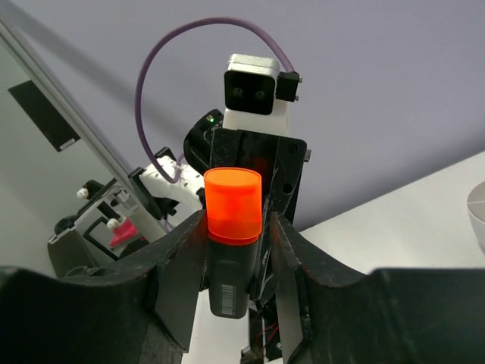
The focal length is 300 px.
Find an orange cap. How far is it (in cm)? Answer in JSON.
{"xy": [233, 189], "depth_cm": 13.6}
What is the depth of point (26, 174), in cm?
223.2
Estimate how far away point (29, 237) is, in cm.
237.7
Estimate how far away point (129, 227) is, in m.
1.449
